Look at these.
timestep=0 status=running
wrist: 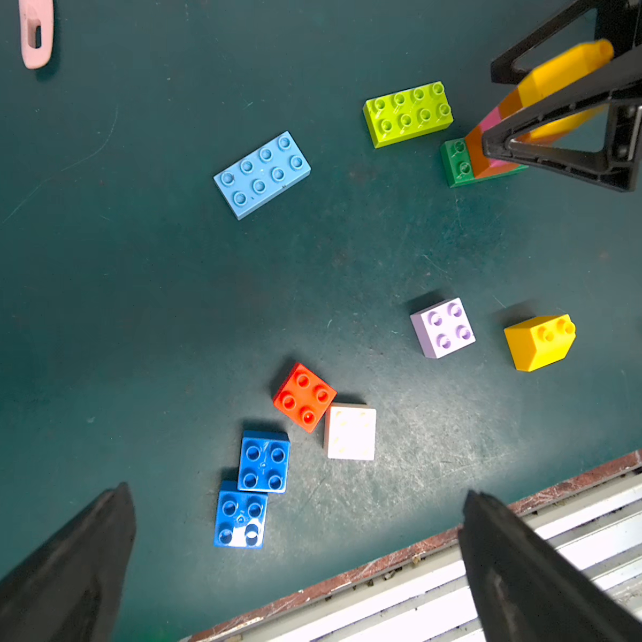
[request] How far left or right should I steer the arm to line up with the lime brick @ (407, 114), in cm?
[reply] About 7.9 centimetres right, I think.
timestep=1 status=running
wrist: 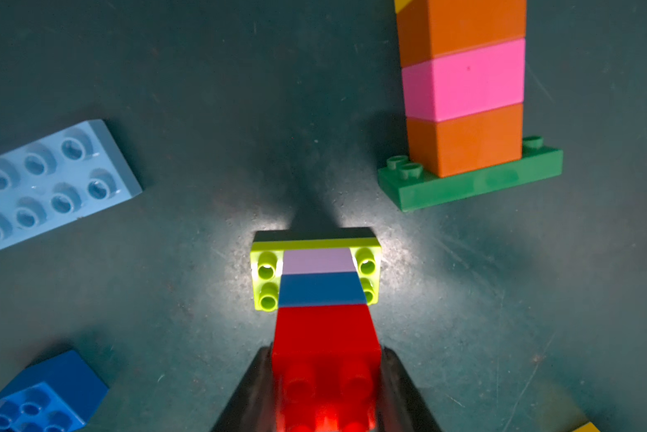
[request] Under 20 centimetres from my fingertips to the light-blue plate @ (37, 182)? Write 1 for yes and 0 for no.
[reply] 1
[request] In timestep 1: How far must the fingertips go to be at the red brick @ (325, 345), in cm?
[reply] The fingertips are 2.9 centimetres from the red brick @ (325, 345).
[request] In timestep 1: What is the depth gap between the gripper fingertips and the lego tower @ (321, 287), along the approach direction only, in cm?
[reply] I'd say 1.0 centimetres.
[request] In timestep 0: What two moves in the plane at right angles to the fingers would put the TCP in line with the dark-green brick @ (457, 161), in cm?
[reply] 11.8 centimetres right and 6.2 centimetres up, roughly.
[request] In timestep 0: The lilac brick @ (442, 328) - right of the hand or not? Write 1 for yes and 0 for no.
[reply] 1
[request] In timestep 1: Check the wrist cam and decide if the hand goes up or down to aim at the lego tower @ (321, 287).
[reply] It has to go up to point at the lego tower @ (321, 287).
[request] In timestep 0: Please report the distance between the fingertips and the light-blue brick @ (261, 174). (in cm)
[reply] Looks like 21.4 centimetres.
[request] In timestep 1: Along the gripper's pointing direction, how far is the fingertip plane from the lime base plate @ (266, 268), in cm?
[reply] 3.3 centimetres ahead.
